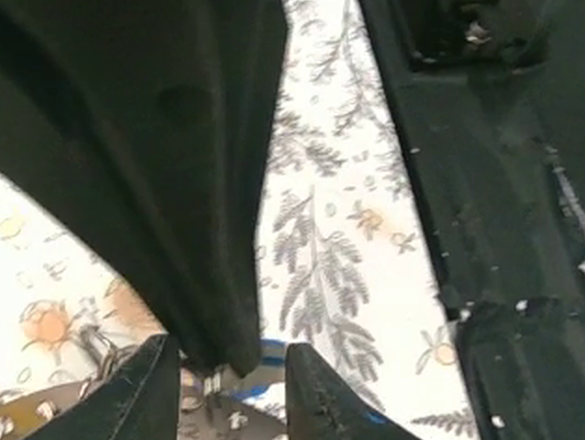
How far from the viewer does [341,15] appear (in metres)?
0.376

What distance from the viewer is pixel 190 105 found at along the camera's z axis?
100 mm

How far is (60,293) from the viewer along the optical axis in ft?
0.899

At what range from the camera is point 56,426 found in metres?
0.093

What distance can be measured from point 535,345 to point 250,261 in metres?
0.174

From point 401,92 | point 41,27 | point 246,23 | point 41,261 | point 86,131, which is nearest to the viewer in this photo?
point 41,27

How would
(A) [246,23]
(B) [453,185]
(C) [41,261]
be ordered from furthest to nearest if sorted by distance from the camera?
(B) [453,185] > (C) [41,261] > (A) [246,23]

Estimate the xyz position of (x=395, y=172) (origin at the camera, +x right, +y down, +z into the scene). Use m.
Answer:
(0.044, -0.020, 0.324)

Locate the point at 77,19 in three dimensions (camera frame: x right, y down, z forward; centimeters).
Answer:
(-2.4, -2.2, 8.0)

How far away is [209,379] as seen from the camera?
15.7cm

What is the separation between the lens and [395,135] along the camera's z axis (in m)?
0.339

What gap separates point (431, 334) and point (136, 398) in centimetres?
19.4

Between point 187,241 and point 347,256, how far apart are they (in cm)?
18.0

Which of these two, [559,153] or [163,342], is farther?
[559,153]

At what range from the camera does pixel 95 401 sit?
0.103m

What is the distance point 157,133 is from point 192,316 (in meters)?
0.048

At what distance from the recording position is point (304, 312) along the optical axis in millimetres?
282

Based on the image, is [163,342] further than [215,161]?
Yes

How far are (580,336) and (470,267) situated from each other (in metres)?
0.049

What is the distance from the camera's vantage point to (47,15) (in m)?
0.079

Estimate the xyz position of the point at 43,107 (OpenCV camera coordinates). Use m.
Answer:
(-0.033, -0.015, 0.096)

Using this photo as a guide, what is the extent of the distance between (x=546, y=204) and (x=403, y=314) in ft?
0.289
